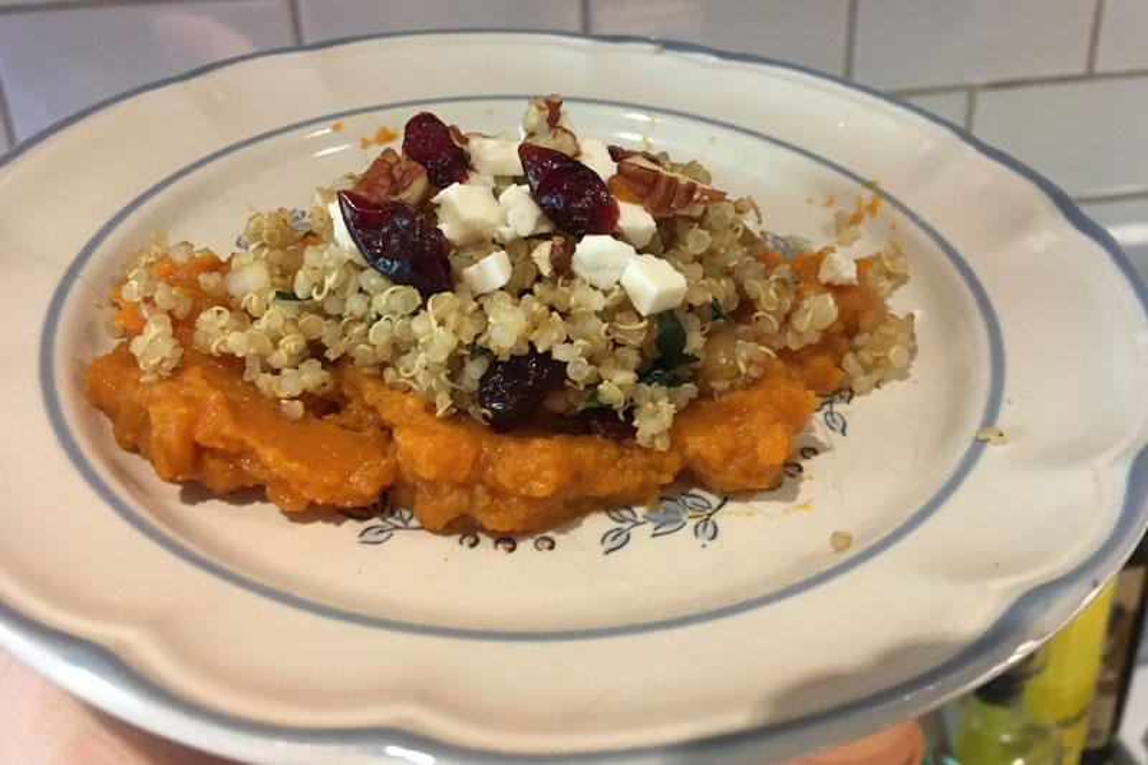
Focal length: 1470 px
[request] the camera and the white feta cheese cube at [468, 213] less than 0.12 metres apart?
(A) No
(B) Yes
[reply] A
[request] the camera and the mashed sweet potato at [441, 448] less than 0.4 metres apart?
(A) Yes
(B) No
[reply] A
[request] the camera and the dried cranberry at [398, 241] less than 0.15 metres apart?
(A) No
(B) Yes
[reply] A
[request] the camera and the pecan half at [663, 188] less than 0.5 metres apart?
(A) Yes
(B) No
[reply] A
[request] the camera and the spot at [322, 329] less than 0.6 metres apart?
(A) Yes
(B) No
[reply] A
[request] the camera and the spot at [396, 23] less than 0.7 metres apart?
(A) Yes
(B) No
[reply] A
